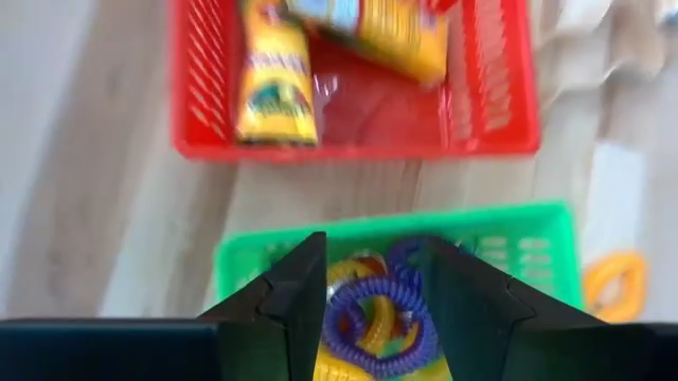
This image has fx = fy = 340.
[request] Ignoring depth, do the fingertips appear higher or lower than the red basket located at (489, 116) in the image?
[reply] The fingertips are lower in the image.
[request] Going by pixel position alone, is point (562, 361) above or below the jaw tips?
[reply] Point (562, 361) appears below the jaw tips in the picture.
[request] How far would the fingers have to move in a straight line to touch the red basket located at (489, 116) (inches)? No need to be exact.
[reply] Distance is 4 in.
